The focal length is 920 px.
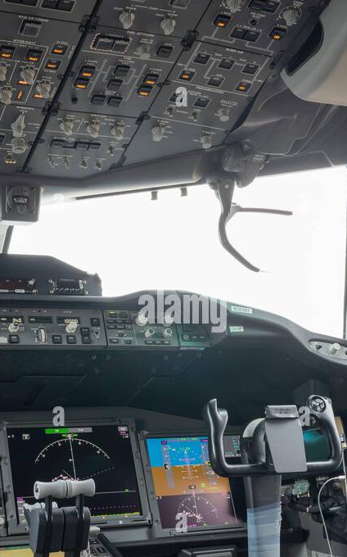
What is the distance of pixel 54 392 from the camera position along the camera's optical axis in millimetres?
3147

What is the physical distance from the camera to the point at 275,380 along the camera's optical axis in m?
3.44

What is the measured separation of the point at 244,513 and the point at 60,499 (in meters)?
0.83

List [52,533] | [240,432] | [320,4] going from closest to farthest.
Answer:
[52,533] → [320,4] → [240,432]

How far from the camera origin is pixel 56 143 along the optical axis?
3263mm

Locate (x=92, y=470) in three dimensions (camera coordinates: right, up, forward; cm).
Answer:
(-28, -67, 315)

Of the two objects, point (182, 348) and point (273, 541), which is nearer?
point (273, 541)

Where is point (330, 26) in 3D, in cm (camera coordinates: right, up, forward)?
(49, 78, 291)

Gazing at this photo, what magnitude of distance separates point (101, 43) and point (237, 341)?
1.05m

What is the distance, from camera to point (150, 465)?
3.25 m

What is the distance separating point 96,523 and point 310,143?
1.73 metres

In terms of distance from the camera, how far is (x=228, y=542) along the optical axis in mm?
3224

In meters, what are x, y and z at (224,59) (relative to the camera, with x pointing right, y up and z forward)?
(0.17, 0.70, 3.03)

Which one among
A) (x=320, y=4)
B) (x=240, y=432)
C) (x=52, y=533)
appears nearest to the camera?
(x=52, y=533)

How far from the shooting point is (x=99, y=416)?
10.8 feet

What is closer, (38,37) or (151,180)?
(38,37)

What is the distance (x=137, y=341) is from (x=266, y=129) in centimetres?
105

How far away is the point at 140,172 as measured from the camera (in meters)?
3.55

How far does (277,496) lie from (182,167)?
1.50 meters

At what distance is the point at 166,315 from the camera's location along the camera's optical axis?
3.04 metres

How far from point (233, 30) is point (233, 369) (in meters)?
1.17

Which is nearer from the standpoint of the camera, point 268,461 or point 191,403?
point 268,461

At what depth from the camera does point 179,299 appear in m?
3.06
